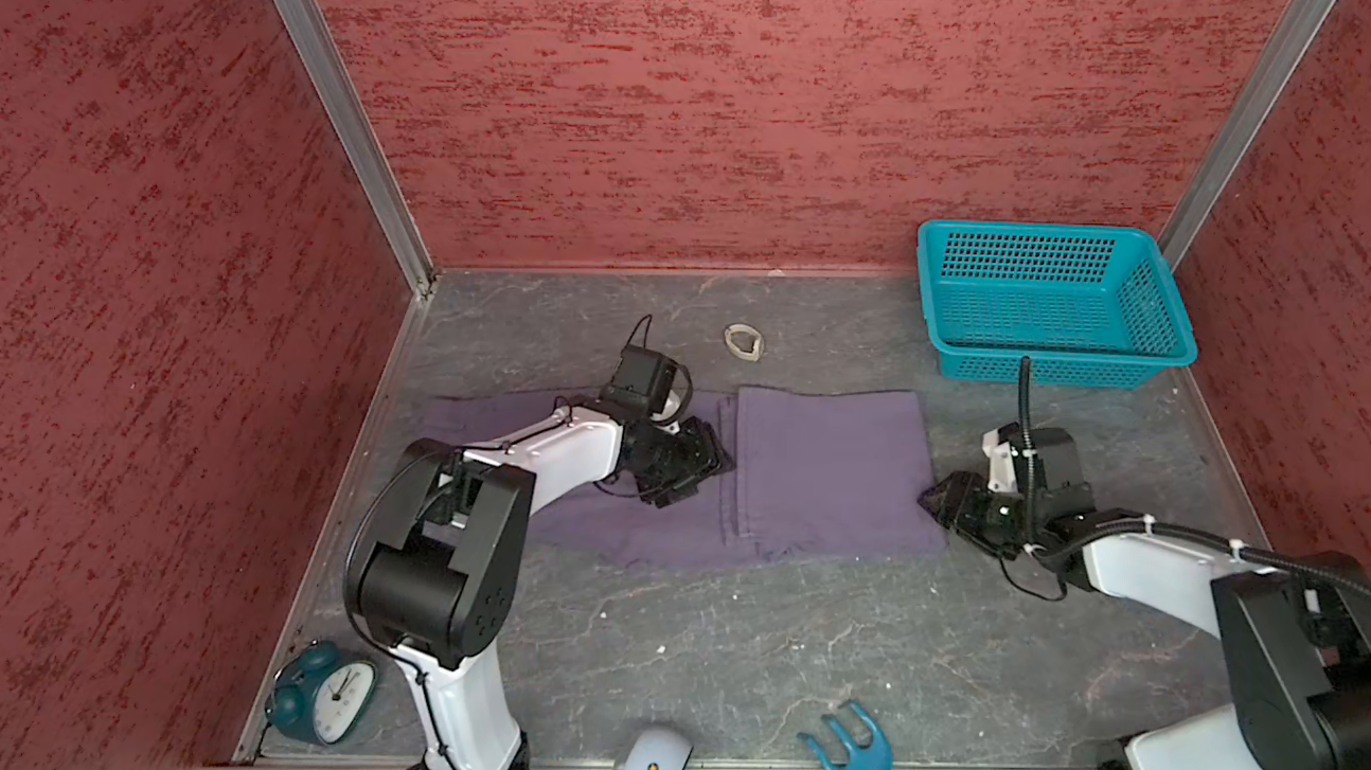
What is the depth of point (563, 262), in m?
1.263
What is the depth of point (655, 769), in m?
0.696
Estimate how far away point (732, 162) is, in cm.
110.1
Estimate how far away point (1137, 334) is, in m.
1.129
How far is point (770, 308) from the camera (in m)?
1.196
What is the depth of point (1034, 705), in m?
0.831
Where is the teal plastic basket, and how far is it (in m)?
(1099, 307), 1.229 m
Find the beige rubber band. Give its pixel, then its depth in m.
(757, 353), 1.114 m
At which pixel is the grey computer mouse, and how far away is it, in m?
(651, 769), 0.696 m
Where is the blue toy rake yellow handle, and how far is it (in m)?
(867, 769), 0.767 m
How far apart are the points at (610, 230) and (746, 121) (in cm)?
29.7
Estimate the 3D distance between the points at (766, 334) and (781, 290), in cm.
9.8
